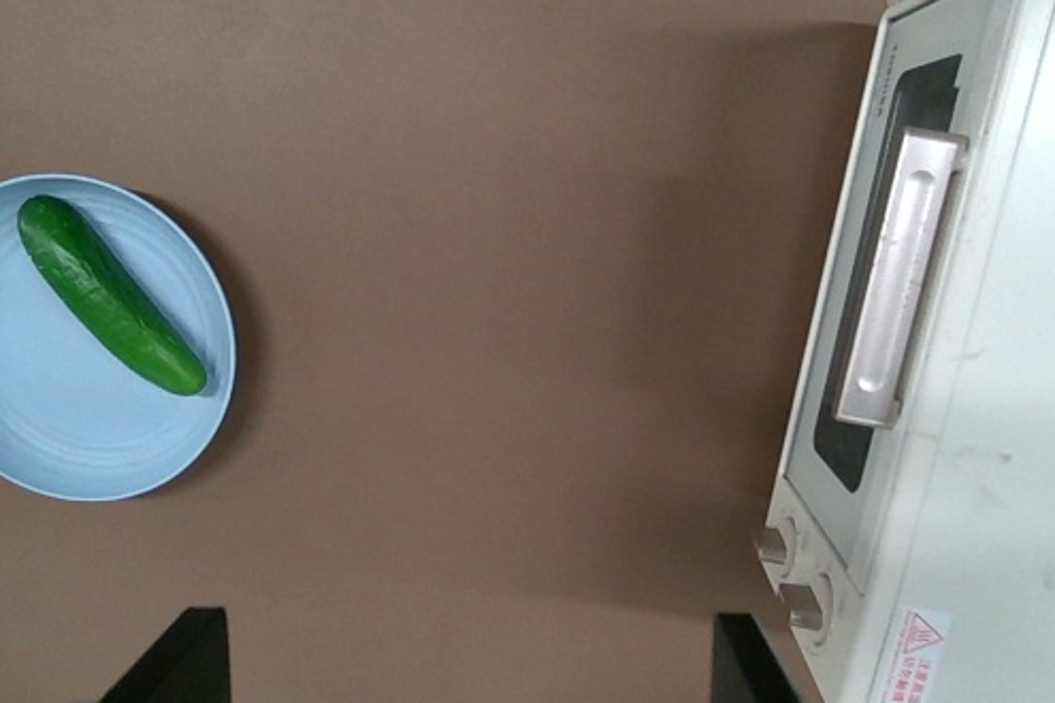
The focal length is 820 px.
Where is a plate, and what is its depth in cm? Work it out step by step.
Position in the image: (24, 384)
Edge pixels: (72, 175), (72, 499)
Size in the image = 499 - 175 = 324 px
Real size ≈ 22.9 cm
Depth = focal length × real size / size in the image = 820 × 22.9 / 324 = 58.0 cm
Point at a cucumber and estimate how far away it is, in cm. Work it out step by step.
Position in the image: (62, 243)
Edge pixels: (26, 200), (183, 394)
Size in the image = √((183 - 26)² + (394 - 200)²) = 250 px
Real size ≈ 16.1 cm
Depth = focal length × real size / size in the image = 820 × 16.1 / 250 = 52.8 cm
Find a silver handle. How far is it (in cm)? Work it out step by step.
Position in the image: (928, 158)
Edge pixels: (863, 424), (937, 133)
Size in the image = √((937 - 863)² + (424 - 133)²) = 300 px
Real size ≈ 13.3 cm
Depth = focal length × real size / size in the image = 820 × 13.3 / 300 = 36.4 cm
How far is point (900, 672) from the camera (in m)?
0.374
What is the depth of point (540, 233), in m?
0.561
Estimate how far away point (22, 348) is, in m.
0.581
